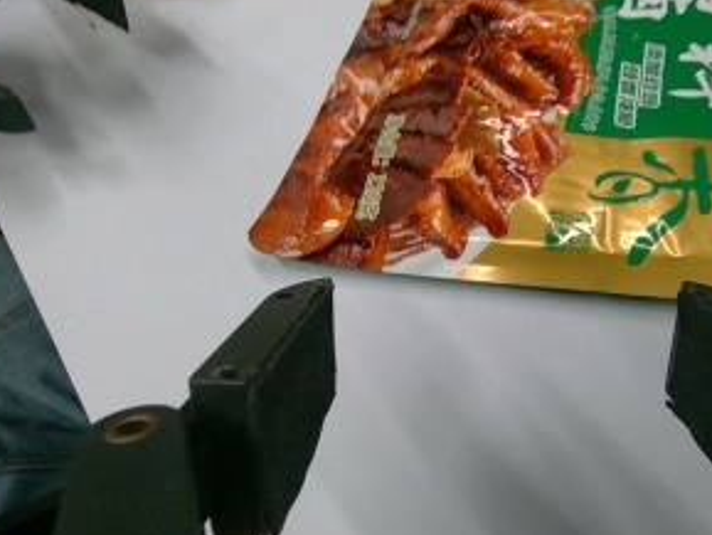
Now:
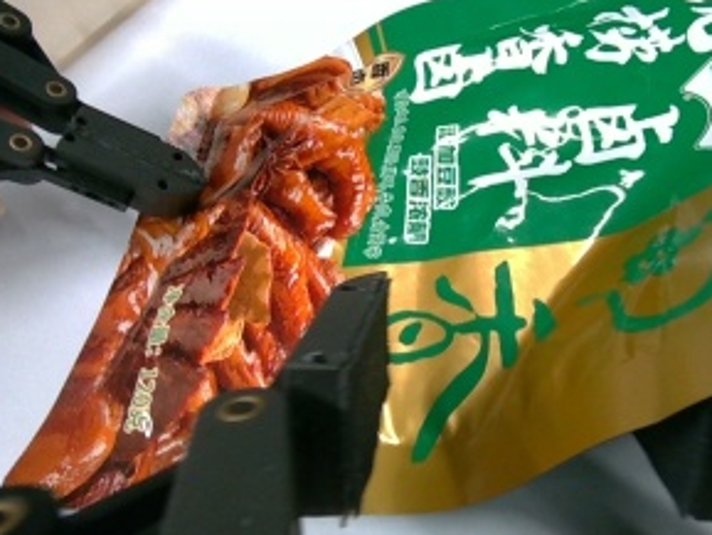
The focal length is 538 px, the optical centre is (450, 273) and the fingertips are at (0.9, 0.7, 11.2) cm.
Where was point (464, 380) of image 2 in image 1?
[668, 219]
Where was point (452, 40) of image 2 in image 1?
out of view
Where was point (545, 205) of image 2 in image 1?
out of view
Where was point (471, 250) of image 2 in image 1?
[672, 136]
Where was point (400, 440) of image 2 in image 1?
[614, 250]
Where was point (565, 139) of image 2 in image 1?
out of view
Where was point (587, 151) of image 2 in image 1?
out of view
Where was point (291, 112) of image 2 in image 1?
[499, 0]
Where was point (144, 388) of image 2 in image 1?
[373, 188]
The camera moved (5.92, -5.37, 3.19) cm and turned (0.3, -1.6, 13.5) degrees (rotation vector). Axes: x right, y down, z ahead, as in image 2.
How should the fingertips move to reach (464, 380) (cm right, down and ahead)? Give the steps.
Same point in image 1: (668, 219)
Lens distortion: small
Corrected for the turn = (668, 219) rotated by (-0.3, 1.6, -13.5) degrees = (667, 170)
Parallax in y = 170 - 380 = -210 px
Pixels from centre = 170 - 273 = -103 px
Depth = (focal length · move down - pixels from centre · move ahead) / parallax = (538 · (-5.37) - (-103) · 3.19) / (-210) = (-2889.06 - (-328.57)) / (-210) = -2560.49 / (-210) = 12.2 cm
Right of the camera = (x - centre x) · depth / focal length = (464 - 450) · 12.2 / 538 = 0.3 cm
Down from the camera = (y - centre y) · depth / focal length = (380 - 273) · 12.2 / 538 = 2.4 cm
Offset = (right, down, depth) - fingertips = (0.3, 2.4, 12.2) - (0.9, 0.7, 11.2) = (-0.6, 1.7, 1.0) cm
Between the fingers? no
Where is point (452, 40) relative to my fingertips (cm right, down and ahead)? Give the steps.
Same point in image 1: out of view, so can't triangulate
Depth ≈ 18.0 cm
Right of the camera = (x - centre x) · depth / focal length = (452 - 450) · 18.0 / 538 = 0.1 cm
Down from the camera = (y - centre y) · depth / focal length = (40 - 273) · 18.0 / 538 = -7.8 cm
Offset = (right, down, depth) - fingertips = (0.1, -7.8, 18.0) - (0.9, 0.7, 11.2) = (-0.8, -8.5, 6.8) cm
Between the fingers? no
